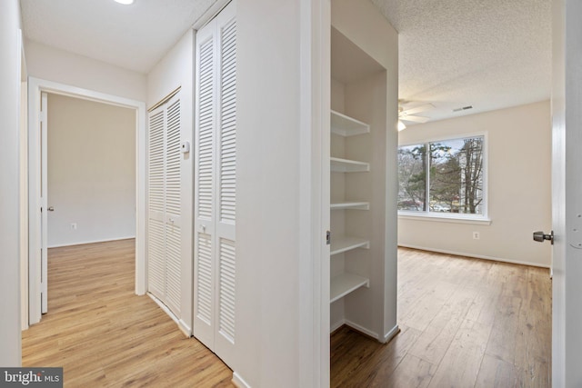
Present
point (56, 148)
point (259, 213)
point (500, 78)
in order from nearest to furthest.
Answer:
point (259, 213) < point (500, 78) < point (56, 148)

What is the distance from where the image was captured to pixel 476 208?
14.6ft

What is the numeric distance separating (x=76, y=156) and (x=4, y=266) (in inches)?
208

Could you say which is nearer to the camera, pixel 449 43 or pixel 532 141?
pixel 449 43

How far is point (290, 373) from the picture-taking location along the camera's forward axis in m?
1.16

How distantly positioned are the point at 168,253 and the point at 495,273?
4328 millimetres

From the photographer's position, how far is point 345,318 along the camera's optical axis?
222cm

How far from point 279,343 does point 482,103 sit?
4.57m

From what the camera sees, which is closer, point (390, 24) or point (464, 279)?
point (390, 24)

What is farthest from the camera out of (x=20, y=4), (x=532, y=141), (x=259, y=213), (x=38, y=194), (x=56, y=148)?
(x=56, y=148)

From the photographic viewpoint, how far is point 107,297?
2.70m

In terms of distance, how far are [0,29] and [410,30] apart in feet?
8.57

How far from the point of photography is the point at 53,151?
4.82 m

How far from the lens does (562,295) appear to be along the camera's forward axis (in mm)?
694

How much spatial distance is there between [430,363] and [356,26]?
2.39m

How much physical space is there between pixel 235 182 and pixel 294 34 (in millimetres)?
904

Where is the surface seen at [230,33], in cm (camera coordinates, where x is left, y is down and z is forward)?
(42, -111, 169)

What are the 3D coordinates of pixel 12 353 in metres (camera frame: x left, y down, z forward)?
(1.33, 0.76, 1.18)

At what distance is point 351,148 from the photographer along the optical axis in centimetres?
219

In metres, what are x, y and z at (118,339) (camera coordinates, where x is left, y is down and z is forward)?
(1.38, 1.17, 1.97)

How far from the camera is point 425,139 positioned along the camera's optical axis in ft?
16.1

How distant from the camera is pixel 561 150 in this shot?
27.9 inches

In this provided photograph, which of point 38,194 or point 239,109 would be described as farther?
point 38,194
